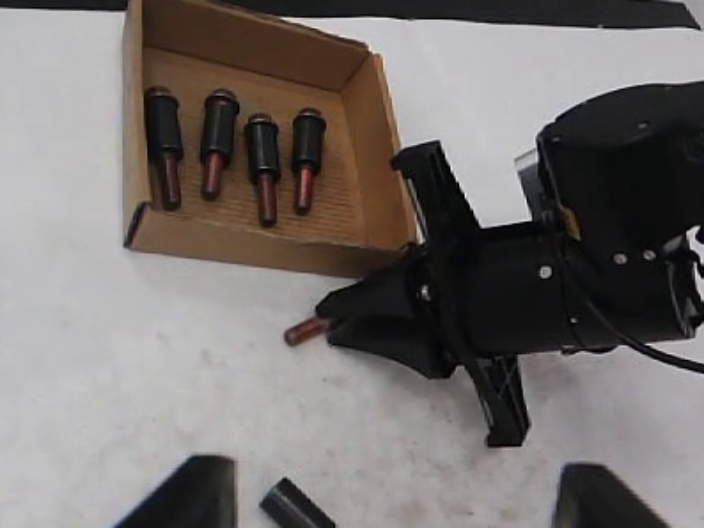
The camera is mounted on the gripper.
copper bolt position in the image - column 302, row 332
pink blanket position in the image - Not in the image
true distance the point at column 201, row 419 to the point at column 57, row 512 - 76 mm
